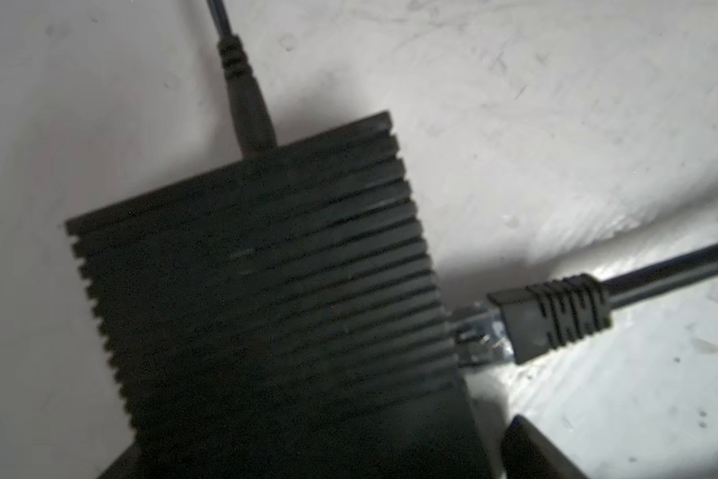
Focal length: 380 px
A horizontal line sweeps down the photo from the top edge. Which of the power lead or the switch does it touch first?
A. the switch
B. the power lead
B
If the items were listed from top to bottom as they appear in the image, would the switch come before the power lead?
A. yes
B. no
B
